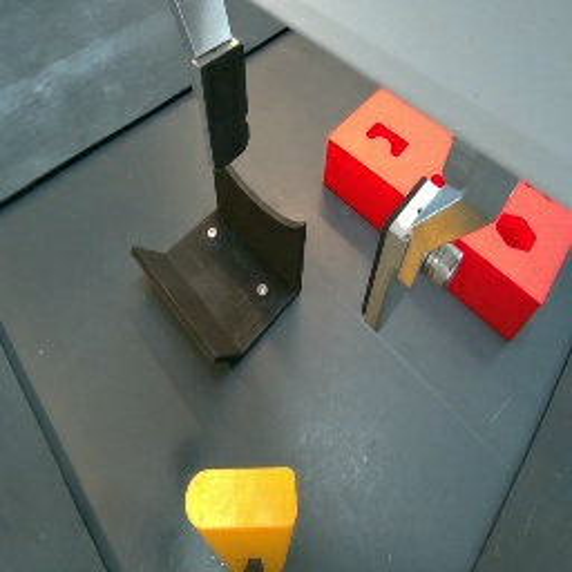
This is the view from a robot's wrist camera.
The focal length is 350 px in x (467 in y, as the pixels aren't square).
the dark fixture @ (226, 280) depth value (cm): 34.0
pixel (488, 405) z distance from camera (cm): 29.5
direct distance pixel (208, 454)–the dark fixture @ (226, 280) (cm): 12.3
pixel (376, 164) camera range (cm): 35.4
